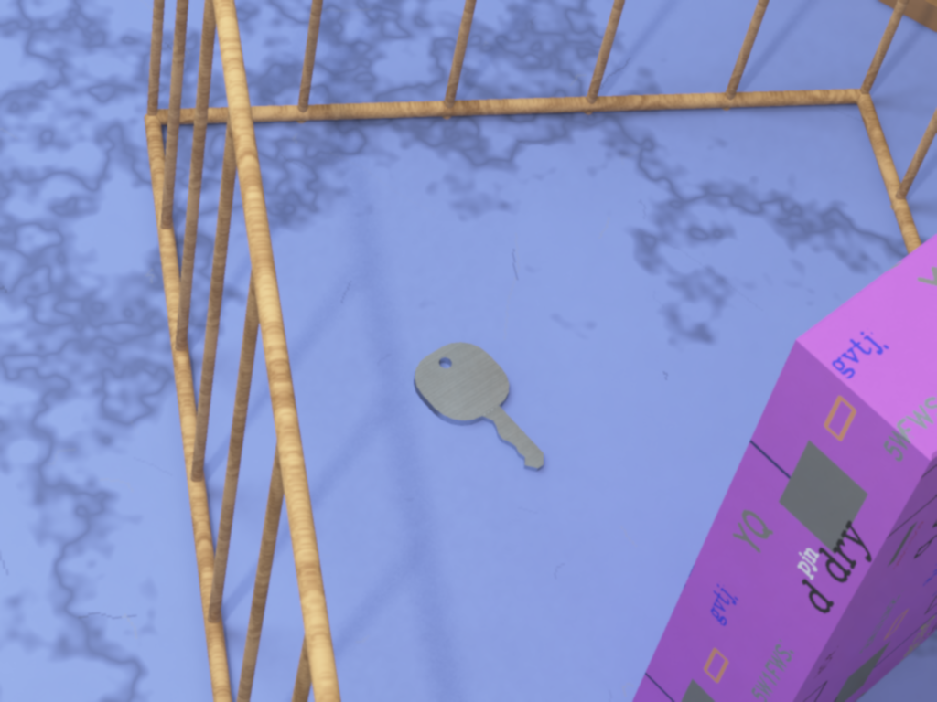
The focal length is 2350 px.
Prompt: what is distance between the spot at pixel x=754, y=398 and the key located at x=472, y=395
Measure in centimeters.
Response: 8.9

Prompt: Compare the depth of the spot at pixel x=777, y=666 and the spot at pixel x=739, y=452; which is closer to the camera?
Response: spot at pixel x=777, y=666

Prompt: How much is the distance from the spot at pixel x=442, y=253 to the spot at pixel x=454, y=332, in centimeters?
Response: 3.0

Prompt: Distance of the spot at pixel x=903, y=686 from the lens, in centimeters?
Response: 67.3

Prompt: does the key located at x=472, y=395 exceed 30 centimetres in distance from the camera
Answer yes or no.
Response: Yes

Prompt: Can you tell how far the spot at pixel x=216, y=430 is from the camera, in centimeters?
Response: 68.8

